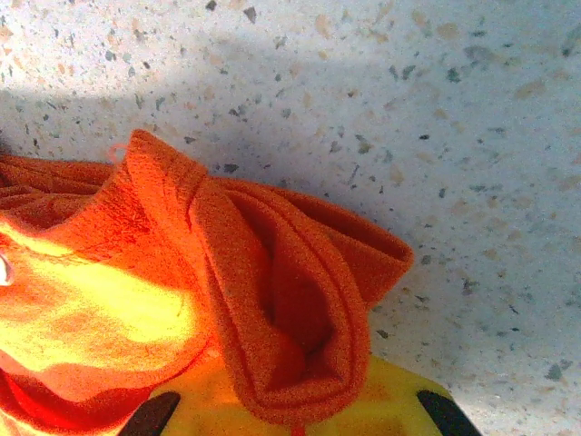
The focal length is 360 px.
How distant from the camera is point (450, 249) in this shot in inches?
2.72

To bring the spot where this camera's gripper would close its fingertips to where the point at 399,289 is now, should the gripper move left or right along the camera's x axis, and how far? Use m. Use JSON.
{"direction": "right", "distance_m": 0.022}

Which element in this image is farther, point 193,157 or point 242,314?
point 193,157

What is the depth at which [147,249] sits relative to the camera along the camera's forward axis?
0.08 metres

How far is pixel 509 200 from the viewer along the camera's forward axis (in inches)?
2.43

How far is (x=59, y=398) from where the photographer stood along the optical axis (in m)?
0.11

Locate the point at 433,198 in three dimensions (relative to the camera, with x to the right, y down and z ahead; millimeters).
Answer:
(27, -4, 66)

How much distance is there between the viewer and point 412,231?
0.07m

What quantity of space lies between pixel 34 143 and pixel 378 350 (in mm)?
110

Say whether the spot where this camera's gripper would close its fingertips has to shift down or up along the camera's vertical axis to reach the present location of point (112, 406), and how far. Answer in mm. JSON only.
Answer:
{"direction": "down", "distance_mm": 19}

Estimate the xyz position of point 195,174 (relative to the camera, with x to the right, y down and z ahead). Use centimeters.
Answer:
(-1.8, -0.9, 6.7)

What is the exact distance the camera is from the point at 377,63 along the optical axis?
0.199 ft

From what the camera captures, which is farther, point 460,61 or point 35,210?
point 35,210

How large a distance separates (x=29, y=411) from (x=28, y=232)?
7.3 centimetres

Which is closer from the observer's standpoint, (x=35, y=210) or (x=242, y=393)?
(x=242, y=393)

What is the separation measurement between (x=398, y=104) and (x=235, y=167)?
37mm

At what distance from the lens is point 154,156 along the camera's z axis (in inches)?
2.69

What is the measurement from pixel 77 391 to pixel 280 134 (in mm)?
95

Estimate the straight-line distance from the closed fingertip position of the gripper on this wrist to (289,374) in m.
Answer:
0.03

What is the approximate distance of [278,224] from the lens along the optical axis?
6.6cm

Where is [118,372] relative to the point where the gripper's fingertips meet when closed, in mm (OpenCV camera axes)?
(-48, 6, 3)

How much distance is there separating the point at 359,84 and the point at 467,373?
0.07 metres

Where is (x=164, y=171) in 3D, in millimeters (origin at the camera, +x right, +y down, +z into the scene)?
(-24, -9, 66)

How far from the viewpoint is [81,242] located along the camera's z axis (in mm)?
76
